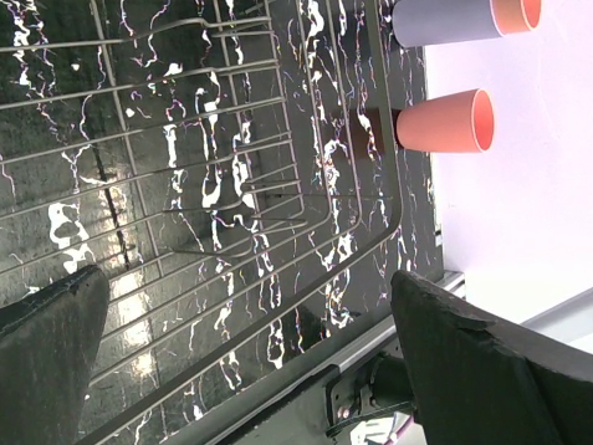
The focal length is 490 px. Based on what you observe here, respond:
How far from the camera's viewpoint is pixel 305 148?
1.663ft

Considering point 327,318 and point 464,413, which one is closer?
point 464,413

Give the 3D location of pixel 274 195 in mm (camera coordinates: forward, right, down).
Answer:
(473, -22, -26)

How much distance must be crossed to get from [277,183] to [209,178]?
8.5cm

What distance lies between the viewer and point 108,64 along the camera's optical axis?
1.068ft

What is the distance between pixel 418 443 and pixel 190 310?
1.627ft

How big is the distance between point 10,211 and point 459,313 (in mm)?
276

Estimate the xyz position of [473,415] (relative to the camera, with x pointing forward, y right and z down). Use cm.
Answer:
(9.8, 3.4, 3.8)

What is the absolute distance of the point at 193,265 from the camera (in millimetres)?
372

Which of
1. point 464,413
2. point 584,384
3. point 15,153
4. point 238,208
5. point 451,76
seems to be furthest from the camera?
point 451,76

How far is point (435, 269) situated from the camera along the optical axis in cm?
78.8

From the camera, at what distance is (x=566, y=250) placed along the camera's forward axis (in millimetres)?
752

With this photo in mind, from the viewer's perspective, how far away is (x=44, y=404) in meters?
0.099

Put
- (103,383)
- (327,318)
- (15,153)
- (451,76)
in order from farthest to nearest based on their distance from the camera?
(451,76)
(327,318)
(103,383)
(15,153)

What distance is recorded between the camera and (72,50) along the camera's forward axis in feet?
1.016

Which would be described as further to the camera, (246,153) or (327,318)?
(327,318)

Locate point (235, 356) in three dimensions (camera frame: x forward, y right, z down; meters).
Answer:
(0.438, -0.056, 0.121)

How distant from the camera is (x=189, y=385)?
397mm

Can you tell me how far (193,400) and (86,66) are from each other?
276 millimetres

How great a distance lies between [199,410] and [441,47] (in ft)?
2.144

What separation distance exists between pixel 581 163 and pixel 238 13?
1.793 ft

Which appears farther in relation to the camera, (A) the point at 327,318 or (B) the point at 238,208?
(A) the point at 327,318

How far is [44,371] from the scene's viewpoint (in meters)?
0.098
